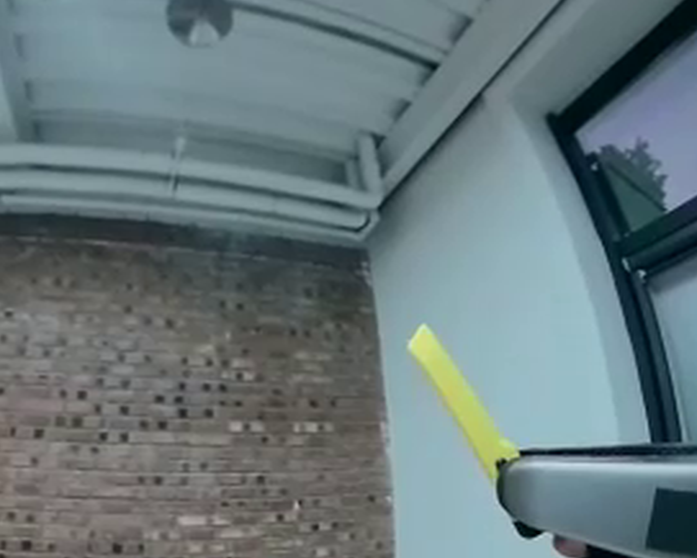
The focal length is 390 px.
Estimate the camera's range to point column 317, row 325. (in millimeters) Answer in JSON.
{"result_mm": 1961}
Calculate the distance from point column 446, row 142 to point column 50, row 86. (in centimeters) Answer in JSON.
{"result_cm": 176.2}
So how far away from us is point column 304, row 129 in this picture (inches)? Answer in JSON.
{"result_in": 76.8}
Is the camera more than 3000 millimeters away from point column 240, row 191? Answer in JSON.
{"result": false}
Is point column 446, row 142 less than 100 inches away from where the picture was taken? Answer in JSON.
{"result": true}
